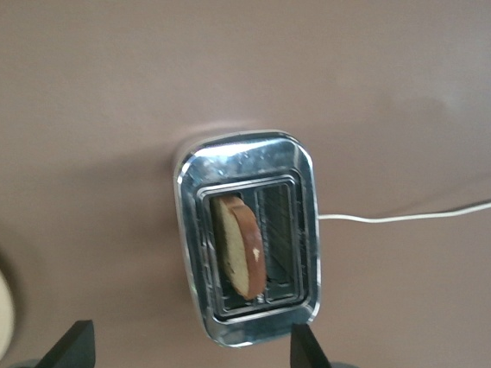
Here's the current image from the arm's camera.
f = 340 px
1. What would you say the width of the toaster is?
[A] 66.0 centimetres [B] 32.2 centimetres [C] 15.7 centimetres
C
2. What size is the toaster along its longest edge?
[A] 7.3 centimetres [B] 24.9 centimetres [C] 13.5 centimetres [D] 46.0 centimetres
B
